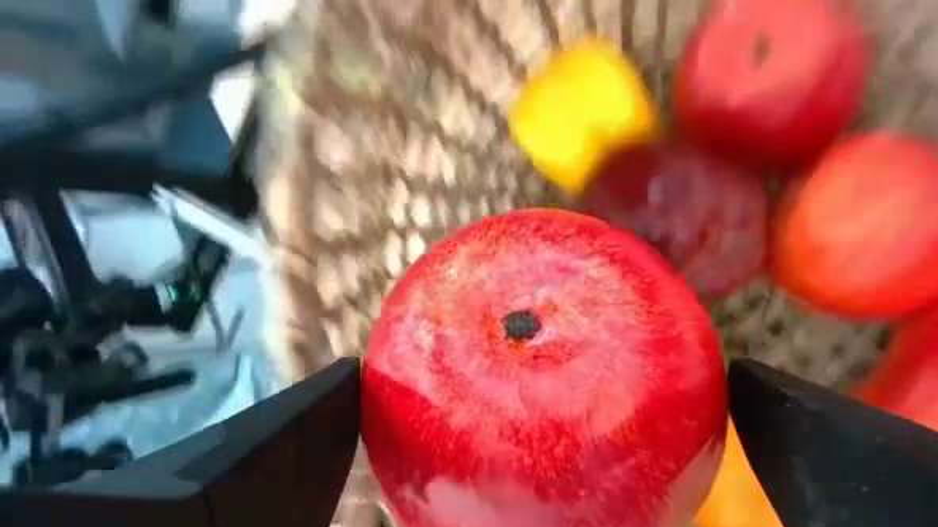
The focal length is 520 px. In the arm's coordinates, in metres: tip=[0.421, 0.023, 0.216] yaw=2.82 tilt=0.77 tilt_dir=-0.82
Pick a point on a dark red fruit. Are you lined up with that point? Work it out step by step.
Dark red fruit: pixel (668, 191)
Spot straight below the gripper: (553, 377)
Gap right in the picture ≈ -0.016 m, after correcting for the viewing angle (in raw pixels, the point is right of the landing spot)
Gap up in the picture ≈ 0.054 m
Picture right, in the arm's axes = (cos(yaw), sin(yaw)) = (cos(2.82), sin(2.82)) = (-0.949, 0.316)
Picture up, in the arm's axes = (-sin(yaw), cos(yaw)) = (-0.316, -0.949)
Move = gap right × picture right + gap up × picture up = -0.016 × (-0.949, 0.316) + 0.054 × (-0.316, -0.949) = (-0.002, -0.056) m
New position = tip + move = (0.421, 0.023) + (-0.002, -0.056) = (0.419, -0.033) m
Length of the move = √((-0.002)² + (-0.056)²) = 0.056 m
Lined up (within 0.02 m)? 0.056 ≥ 0.02, so no
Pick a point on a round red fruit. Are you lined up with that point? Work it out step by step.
Round red fruit: pixel (545, 388)
Spot straight below the gripper: (553, 377)
Gap right in the picture ≈ 0.013 m
Gap up in the picture ≈ 0.003 m
Picture right, in the arm's axes = (cos(yaw), sin(yaw)) = (cos(2.82), sin(2.82)) = (-0.949, 0.316)
Picture up, in the arm's axes = (-sin(yaw), cos(yaw)) = (-0.316, -0.949)
Move = gap right × picture right + gap up × picture up = 0.013 × (-0.949, 0.316) + 0.003 × (-0.316, -0.949) = (-0.013, 0.001) m
New position = tip + move = (0.421, 0.023) + (-0.013, 0.001) = (0.408, 0.024) m
Length of the move = √((-0.013)² + 0.001²) = 0.013 m
Lined up (within 0.02 m)? 0.013 < 0.02, so yes
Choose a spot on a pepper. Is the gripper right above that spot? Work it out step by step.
Pepper: pixel (583, 111)
Spot straight below the gripper: (553, 377)
Gap right in the picture ≈ -0.071 m, after correcting for the viewing angle (in raw pixels, the point is right of the landing spot)
Gap up in the picture ≈ 0.102 m
Picture right, in the arm's axes = (cos(yaw), sin(yaw)) = (cos(2.82), sin(2.82)) = (-0.949, 0.316)
Picture up, in the arm's axes = (-sin(yaw), cos(yaw)) = (-0.316, -0.949)
Move = gap right × picture right + gap up × picture up = -0.071 × (-0.949, 0.316) + 0.102 × (-0.316, -0.949) = (0.035, -0.119) m
New position = tip + move = (0.421, 0.023) + (0.035, -0.119) = (0.456, -0.096) m
Length of the move = √(0.035² + (-0.119)²) = 0.124 m
Lined up (within 0.02 m)? 0.124 ≥ 0.02, so no
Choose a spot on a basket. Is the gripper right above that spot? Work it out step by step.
Basket: pixel (392, 161)
Spot straight below the gripper: (553, 377)
Gap right in the picture ≈ -0.125 m
Gap up in the picture ≈ 0.074 m
Picture right, in the arm's axes = (cos(yaw), sin(yaw)) = (cos(2.82), sin(2.82)) = (-0.949, 0.316)
Picture up, in the arm's axes = (-sin(yaw), cos(yaw)) = (-0.316, -0.949)
Move = gap right × picture right + gap up × picture up = -0.125 × (-0.949, 0.316) + 0.074 × (-0.316, -0.949) = (0.095, -0.110) m
New position = tip + move = (0.421, 0.023) + (0.095, -0.110) = (0.516, -0.087) m
Length of the move = √(0.095² + (-0.110)²) = 0.145 m
Lined up (within 0.02 m)? 0.145 ≥ 0.02, so no
